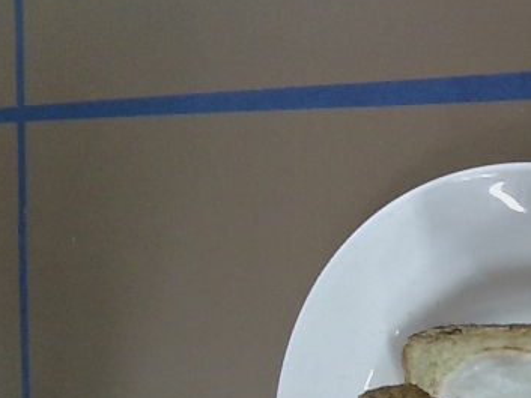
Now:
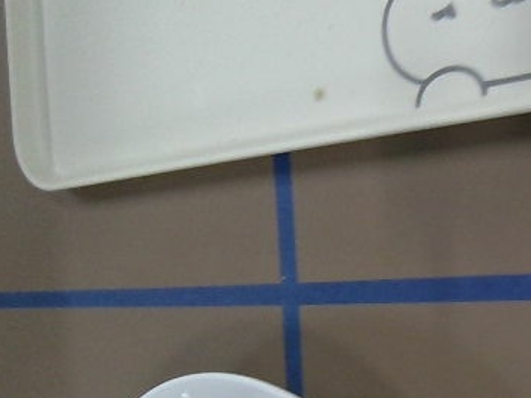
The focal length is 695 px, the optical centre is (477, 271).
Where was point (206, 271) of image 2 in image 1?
[470, 55]
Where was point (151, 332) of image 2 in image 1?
[376, 140]
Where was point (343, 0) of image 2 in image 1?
out of view
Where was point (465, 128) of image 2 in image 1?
out of view
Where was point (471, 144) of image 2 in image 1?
out of view
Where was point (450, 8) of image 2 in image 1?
out of view
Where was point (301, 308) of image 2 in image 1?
out of view
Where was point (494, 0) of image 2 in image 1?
out of view
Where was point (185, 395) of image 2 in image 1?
[465, 199]
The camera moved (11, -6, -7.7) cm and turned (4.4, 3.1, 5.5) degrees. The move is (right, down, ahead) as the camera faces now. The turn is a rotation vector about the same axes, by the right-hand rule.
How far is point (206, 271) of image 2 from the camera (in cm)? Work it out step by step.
Same point in image 1: (470, 55)
Lens distortion: small
With the camera's turn undone = (470, 55) rotated by (-4.4, -3.1, -5.5) degrees = (415, 115)
Parallax in x = 415 − 206 = 209 px
Pixels from centre = 415 − 477 = -62 px
Depth = (focal length × move right − pixels from centre × move ahead) / parallax = (695 × 11 − (-62) × (-7.7)) / 209 = (7645 − 477.4) / 209 = 7167.6 / 209 = 34.3 cm
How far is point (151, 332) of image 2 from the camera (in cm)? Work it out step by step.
Same point in image 1: (376, 140)
Lens distortion: small
With the camera's turn undone = (376, 140) rotated by (-4.4, -3.1, -5.5) degrees = (329, 206)
Parallax in x = 329 − 151 = 178 px
Pixels from centre = 329 − 477 = -148 px
Depth = (focal length × move right − pixels from centre × move ahead) / parallax = (695 × 11 − (-148) × (-7.7)) / 178 = (7645 − 1139.6) / 178 = 6505.4 / 178 = 36.5 cm
